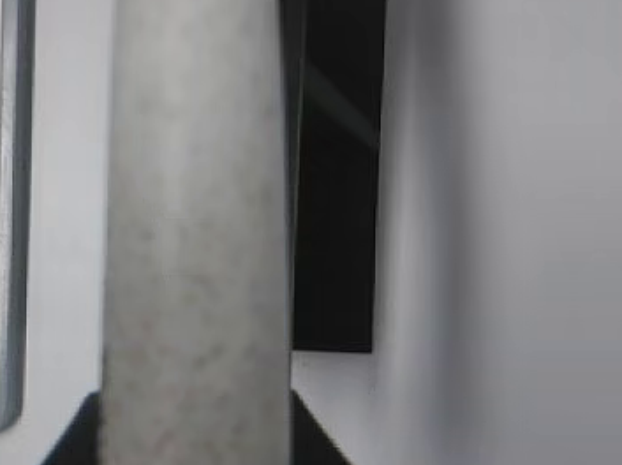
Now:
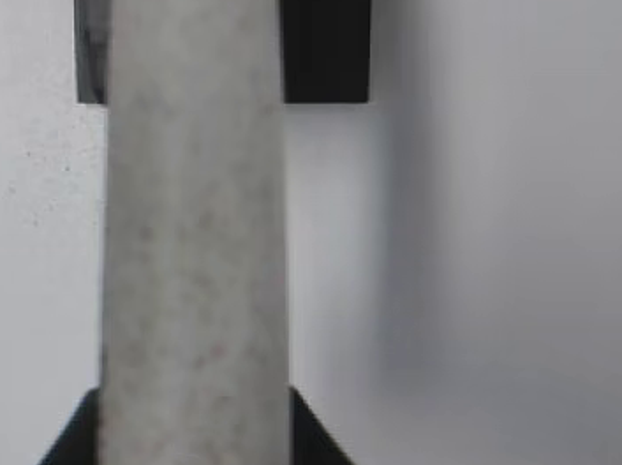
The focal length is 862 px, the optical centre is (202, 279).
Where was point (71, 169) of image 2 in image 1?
hidden
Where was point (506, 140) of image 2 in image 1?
[473, 385]
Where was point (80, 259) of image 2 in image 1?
hidden
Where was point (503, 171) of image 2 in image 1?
[471, 407]
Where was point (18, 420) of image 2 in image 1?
out of view
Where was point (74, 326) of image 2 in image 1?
out of view
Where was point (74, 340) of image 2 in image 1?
out of view
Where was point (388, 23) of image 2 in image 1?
[387, 299]
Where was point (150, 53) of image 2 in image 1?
moved
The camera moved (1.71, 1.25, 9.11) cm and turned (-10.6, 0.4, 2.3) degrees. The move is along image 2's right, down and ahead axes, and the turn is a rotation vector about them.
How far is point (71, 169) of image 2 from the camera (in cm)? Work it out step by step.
Same point in image 1: hidden, so can't triangulate
Estimated depth ≈ 24.6 cm
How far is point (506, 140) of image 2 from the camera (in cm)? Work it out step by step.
Same point in image 1: (473, 385)
Lens distortion: small
With the camera's turn undone = (473, 385) rotated by (10.6, -0.4, -2.3) degrees = (466, 214)
Disparity in y = 214 - 140 = 74 px
Pixels from centre = 214 - 279 = -65 px
Depth = (focal length · move down - pixels from centre · move ahead) / disparity = (862 · 1.25 - (-65) · 9.11) / 74 = (1077.5 - (-592.15)) / 74 = 1669.65 / 74 = 22.6 cm
